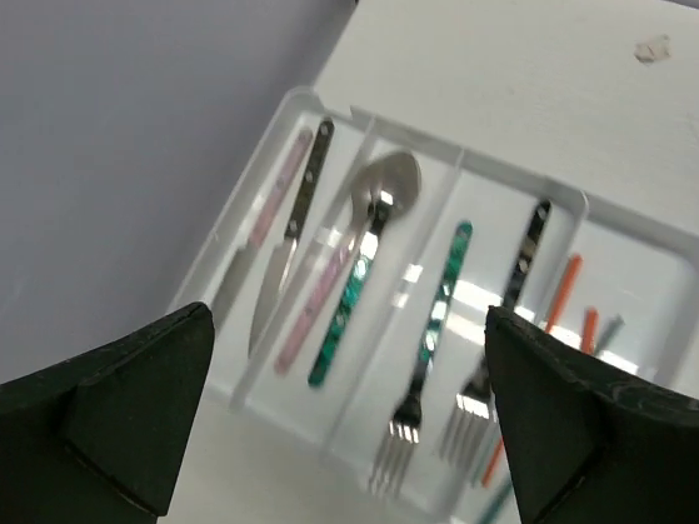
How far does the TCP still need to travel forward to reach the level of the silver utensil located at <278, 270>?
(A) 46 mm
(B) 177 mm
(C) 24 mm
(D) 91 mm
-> (B) 177 mm
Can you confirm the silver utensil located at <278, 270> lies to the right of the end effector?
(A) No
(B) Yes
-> (A) No
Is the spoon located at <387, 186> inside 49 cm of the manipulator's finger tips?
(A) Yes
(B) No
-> (A) Yes
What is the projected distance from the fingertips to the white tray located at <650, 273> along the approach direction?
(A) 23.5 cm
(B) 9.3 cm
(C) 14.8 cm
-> (C) 14.8 cm
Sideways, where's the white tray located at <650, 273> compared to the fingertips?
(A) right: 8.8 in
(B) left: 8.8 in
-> (A) right: 8.8 in
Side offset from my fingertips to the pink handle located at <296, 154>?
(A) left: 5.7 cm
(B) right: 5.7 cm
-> (A) left: 5.7 cm
